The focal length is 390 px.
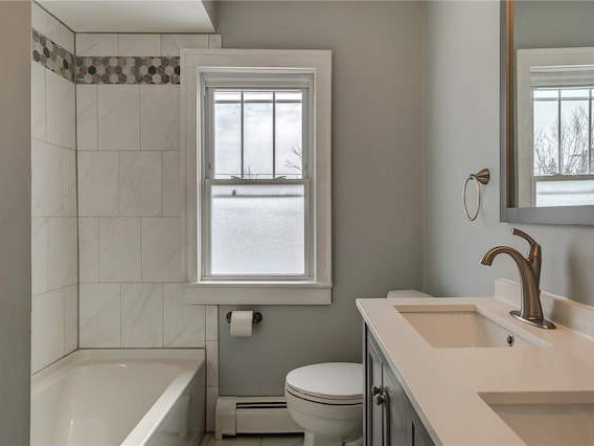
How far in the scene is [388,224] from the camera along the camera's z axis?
7.36 ft

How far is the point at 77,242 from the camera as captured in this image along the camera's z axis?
230 centimetres

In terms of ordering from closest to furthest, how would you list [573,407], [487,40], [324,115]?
[573,407] < [487,40] < [324,115]

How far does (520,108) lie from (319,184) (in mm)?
1173

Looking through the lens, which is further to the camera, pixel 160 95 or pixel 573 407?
pixel 160 95

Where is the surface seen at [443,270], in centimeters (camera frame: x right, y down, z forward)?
(74, 24, 193)

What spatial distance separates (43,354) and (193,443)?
2.93ft

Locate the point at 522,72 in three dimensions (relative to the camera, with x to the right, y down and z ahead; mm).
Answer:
(717, -477, 1210)

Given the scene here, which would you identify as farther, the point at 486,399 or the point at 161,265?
the point at 161,265

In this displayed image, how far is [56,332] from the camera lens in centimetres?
213

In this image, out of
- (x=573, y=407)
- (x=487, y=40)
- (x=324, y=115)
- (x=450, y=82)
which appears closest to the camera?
(x=573, y=407)

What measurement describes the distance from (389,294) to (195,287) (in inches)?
43.0

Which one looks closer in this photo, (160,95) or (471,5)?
(471,5)

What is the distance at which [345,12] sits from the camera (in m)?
2.23

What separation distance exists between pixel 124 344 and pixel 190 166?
110cm

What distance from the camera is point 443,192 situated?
1.93m

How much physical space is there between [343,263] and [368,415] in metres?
1.04

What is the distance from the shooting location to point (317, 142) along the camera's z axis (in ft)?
7.28

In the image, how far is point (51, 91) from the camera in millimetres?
2090

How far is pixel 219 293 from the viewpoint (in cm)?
224

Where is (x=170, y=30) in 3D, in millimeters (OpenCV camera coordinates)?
(-710, -1084, 2226)

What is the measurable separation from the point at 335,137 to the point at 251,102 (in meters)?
0.55

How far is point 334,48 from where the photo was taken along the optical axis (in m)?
2.24
